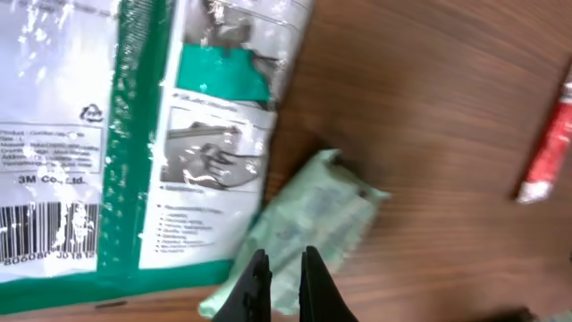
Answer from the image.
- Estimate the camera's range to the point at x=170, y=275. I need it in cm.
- 16.9 cm
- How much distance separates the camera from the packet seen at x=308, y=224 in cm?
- 17.7 cm
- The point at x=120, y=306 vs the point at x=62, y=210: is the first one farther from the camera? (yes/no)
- yes
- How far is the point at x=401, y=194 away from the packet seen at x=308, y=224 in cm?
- 10.2 cm
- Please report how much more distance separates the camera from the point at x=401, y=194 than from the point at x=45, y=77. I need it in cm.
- 13.1 cm
